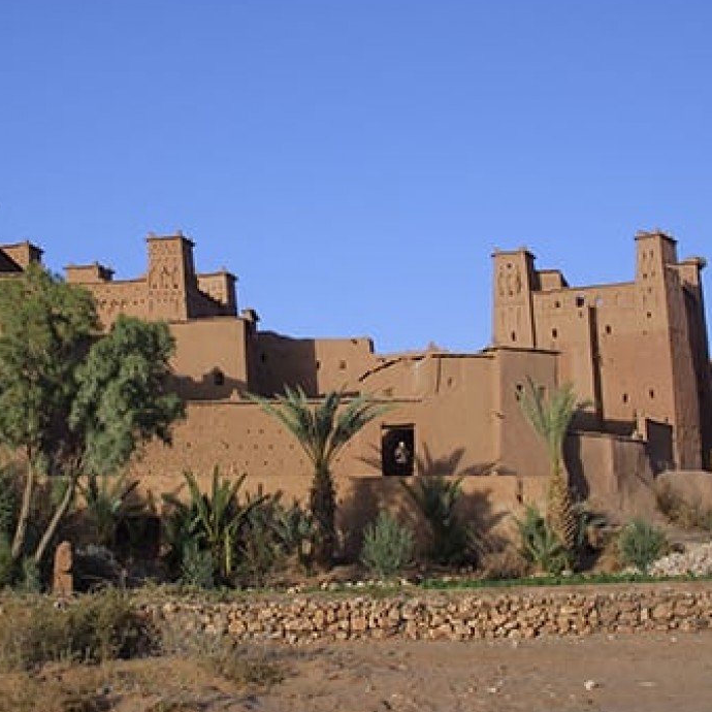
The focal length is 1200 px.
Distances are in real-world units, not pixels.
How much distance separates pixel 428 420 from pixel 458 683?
17665 millimetres

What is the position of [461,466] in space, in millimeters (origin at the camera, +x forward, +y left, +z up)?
(30225, -2665, -2795)

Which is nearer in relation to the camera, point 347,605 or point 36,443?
point 347,605

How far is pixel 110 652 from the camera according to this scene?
13.4 meters

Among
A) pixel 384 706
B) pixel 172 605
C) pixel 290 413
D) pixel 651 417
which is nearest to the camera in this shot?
pixel 384 706

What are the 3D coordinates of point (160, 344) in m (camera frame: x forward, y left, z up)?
(21.17, 3.44, 0.21)

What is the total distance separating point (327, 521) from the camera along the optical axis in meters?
23.5

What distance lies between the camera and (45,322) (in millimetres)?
20230

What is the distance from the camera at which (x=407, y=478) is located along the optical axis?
1037 inches

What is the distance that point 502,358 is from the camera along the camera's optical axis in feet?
104

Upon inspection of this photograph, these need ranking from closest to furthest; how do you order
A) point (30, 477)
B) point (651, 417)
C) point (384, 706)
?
point (384, 706) → point (30, 477) → point (651, 417)

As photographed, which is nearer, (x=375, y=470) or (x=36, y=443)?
(x=36, y=443)

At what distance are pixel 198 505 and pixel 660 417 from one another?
61.9 ft

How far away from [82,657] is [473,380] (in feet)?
63.0

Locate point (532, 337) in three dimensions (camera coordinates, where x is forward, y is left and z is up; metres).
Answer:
(38.08, -5.62, 0.57)

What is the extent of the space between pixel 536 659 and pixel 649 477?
1948 cm

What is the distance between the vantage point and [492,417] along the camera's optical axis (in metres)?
31.1

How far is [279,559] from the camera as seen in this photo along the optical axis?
888 inches

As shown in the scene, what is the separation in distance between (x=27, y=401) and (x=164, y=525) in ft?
14.1

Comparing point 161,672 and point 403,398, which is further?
point 403,398

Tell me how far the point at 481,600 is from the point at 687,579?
410cm

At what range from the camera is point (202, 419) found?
95.6 feet

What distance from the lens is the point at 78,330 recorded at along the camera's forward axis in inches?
807
